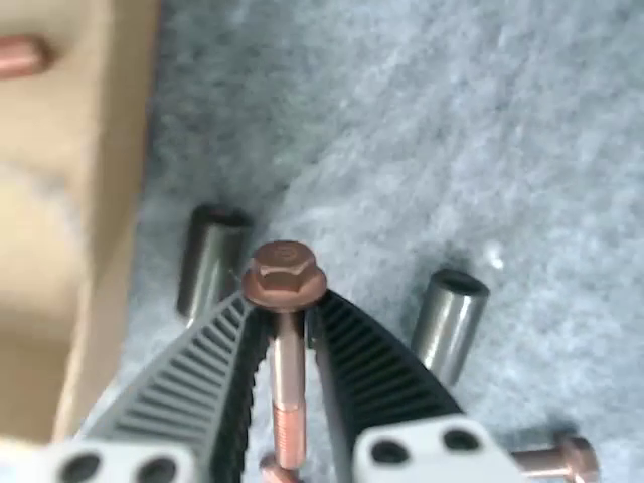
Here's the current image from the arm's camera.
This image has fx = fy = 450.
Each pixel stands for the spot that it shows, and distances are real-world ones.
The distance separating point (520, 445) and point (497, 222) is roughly 9.1 centimeters.
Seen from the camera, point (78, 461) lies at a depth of 6.9 centimeters.
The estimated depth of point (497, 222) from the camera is 13.8 centimeters.
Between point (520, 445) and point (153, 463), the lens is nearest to point (153, 463).
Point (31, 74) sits 12.0 centimeters from the camera.
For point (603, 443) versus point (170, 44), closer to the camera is point (170, 44).
